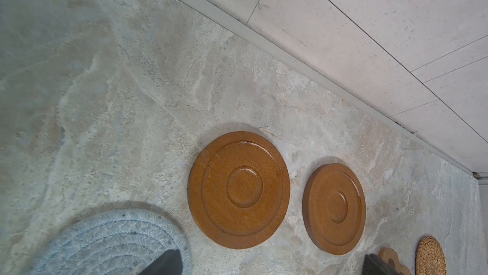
Prompt: Does the width of the wooden disc at (239,179) exceed 5 cm? Return a boolean.
Response: true

Prompt: For this image, determine the depth of the grey-blue coaster at (102,250). Answer in centimetres. Leave out the unit.
Response: 15.0

Prompt: Seen from the camera, which is farther off, the pale woven coaster at (430,257) or the wooden disc at (239,179)?
Response: pale woven coaster

